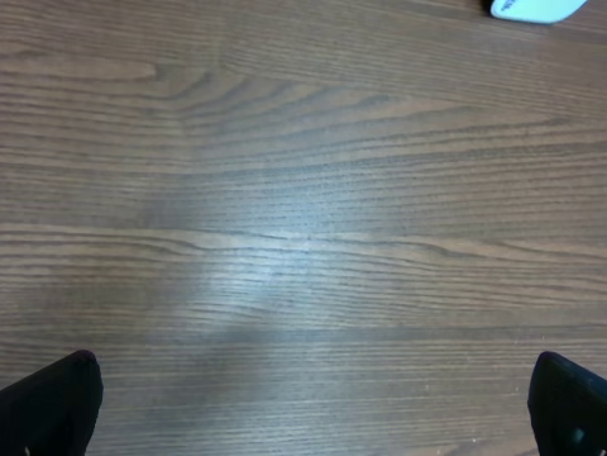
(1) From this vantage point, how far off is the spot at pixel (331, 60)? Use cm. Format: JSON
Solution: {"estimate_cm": 33}
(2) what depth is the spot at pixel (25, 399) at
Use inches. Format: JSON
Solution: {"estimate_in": 3}
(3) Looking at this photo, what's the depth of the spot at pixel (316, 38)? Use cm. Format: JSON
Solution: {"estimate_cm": 33}
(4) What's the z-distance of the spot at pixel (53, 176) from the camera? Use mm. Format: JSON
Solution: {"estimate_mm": 277}
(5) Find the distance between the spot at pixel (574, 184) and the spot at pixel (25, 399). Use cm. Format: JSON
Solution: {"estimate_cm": 44}
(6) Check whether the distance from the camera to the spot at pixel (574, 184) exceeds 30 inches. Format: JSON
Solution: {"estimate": false}
